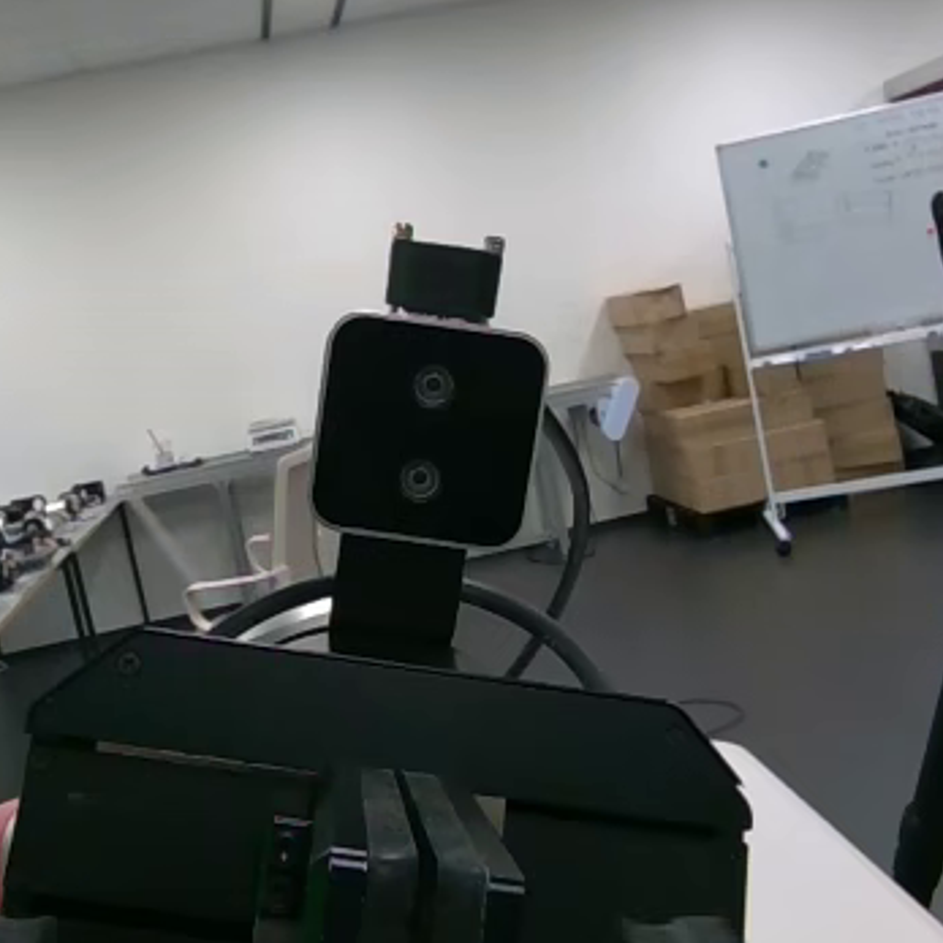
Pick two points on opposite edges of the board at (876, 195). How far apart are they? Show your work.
Real size ≈ 92.7 cm
Endpoints: (861, 113), (902, 326)
Apparent size = √((902 − 861)² + (326 − 113)²) = 217 px
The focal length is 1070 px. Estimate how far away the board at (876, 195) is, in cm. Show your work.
Distance from the camera = focal length × real size / apparent size = 1070 × 92.7 / 217 = 457.1 cm
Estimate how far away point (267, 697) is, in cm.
17.3
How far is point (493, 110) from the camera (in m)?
5.257
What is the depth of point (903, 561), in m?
4.013
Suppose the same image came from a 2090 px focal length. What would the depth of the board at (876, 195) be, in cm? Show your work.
Distance from the camera = focal length × real size / apparent size = 2090 × 92.7 / 217 = 892.8 cm
